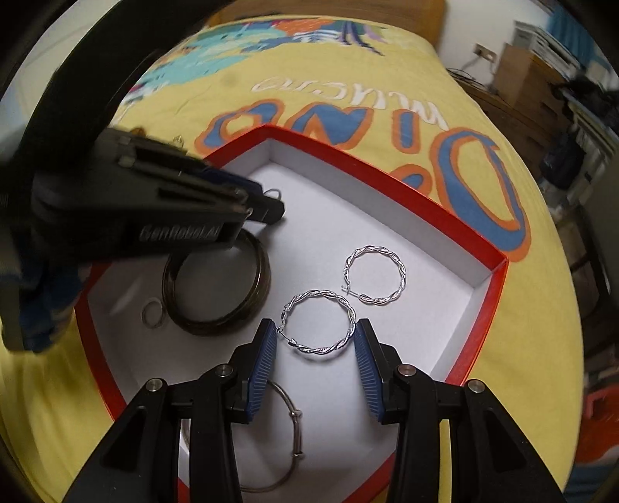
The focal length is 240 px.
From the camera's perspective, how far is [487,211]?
163mm

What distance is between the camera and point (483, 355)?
11.0cm

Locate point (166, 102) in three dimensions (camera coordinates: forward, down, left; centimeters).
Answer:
(27.5, -27.3, 25.0)

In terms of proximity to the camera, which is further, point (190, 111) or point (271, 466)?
point (190, 111)

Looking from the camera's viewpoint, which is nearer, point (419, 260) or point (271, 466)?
point (271, 466)

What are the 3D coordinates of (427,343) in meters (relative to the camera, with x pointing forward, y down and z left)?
(0.117, 0.044, -0.062)

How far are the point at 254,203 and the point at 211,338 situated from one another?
0.079 m

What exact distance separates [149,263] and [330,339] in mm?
133

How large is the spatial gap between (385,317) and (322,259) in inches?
1.96

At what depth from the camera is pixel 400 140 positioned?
0.197 meters

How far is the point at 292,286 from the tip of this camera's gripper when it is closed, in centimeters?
2.8

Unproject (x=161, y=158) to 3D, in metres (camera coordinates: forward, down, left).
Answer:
(0.106, -0.060, 0.088)

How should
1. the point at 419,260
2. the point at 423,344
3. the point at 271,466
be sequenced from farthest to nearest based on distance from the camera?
the point at 419,260
the point at 423,344
the point at 271,466

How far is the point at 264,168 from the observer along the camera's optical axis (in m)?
0.182

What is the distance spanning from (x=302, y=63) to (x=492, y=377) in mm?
576

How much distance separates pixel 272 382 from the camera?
108 millimetres

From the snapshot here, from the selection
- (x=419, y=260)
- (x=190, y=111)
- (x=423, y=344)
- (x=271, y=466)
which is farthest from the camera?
(x=190, y=111)

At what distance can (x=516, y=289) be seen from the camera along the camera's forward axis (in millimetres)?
131

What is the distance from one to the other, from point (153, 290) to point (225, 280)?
0.179ft

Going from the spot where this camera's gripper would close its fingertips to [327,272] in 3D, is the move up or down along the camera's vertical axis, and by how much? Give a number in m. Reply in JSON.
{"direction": "up", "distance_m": 0.032}

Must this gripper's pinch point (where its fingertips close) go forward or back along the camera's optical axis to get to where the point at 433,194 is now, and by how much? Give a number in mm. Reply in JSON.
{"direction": "forward", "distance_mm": 34}

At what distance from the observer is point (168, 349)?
11.4 centimetres

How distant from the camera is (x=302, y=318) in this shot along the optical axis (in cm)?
12.5

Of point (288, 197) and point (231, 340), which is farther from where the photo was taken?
point (288, 197)

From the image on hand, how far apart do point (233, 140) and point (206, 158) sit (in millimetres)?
25

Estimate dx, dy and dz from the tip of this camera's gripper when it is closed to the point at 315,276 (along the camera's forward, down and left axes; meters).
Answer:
(0.008, -0.030, 0.001)

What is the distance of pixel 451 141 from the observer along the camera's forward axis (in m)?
0.215
